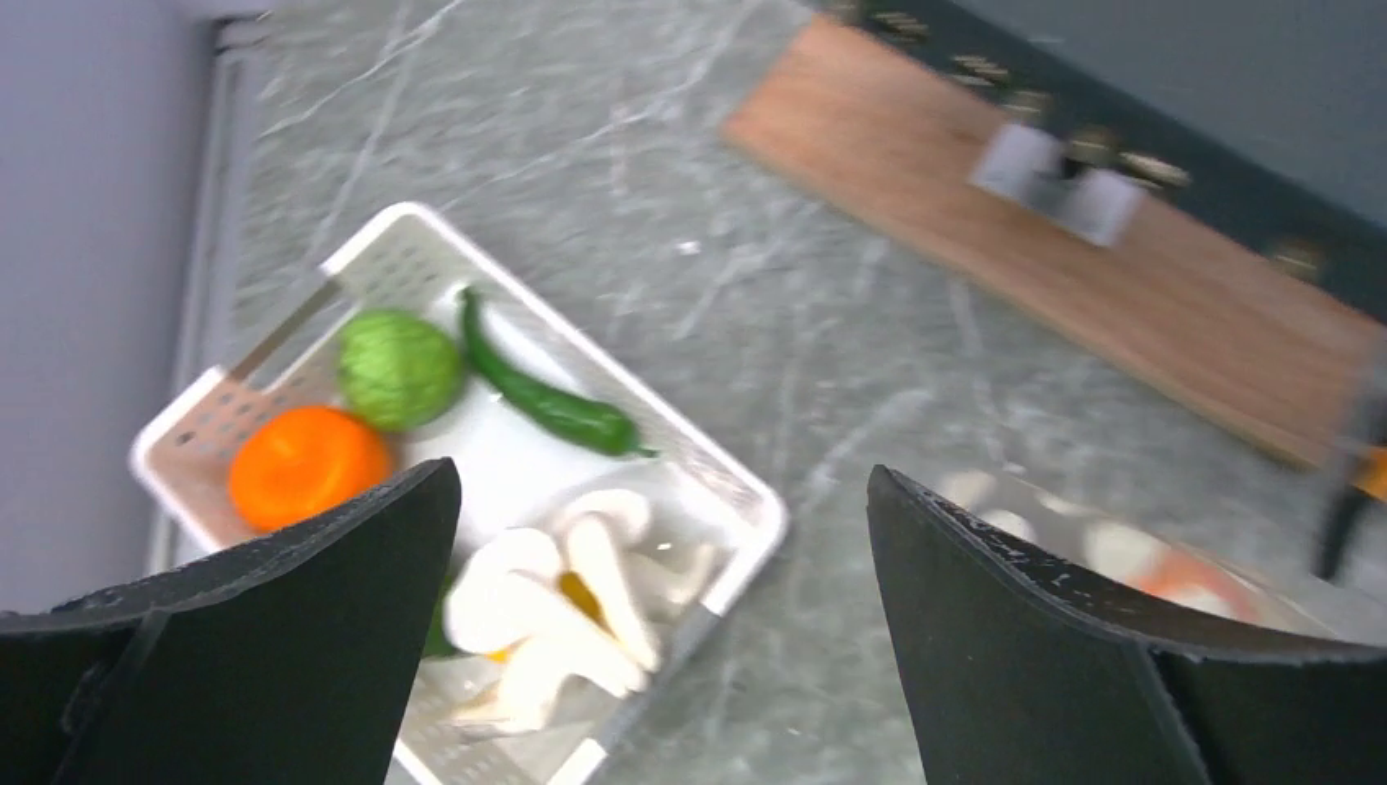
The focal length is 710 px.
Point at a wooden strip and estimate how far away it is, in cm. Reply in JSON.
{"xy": [1063, 244], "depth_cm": 47.2}
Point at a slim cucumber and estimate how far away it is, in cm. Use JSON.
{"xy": [547, 401], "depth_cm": 43.0}
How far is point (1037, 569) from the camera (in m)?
0.090
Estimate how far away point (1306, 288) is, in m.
0.457
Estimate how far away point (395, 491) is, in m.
0.121
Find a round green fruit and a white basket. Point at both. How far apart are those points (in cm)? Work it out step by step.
Round green fruit: pixel (399, 370), depth: about 40.2 cm
White basket: pixel (743, 491), depth: about 37.8 cm
Gap in the image plane: about 20.5 cm
Depth gap = 40.2 - 37.8 = 2.4 cm
Distance = sqrt(gap in the image plane^2 + depth gap^2) = sqrt(20.5^2 + 2.4^2) = 20.6 cm
